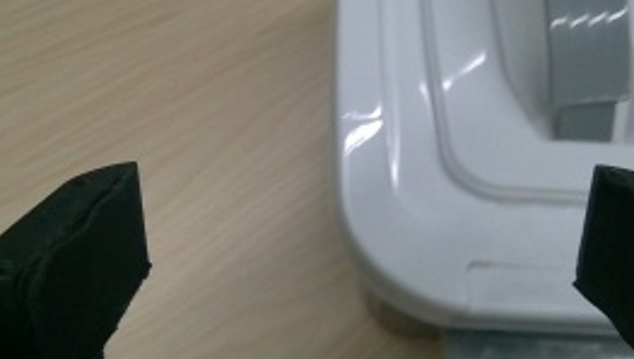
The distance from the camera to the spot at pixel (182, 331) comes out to 275 mm.
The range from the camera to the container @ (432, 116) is 194 mm.
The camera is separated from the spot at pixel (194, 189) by 314 mm.
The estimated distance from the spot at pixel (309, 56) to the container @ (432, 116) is 188 mm.
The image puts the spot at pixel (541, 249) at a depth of 172 mm.
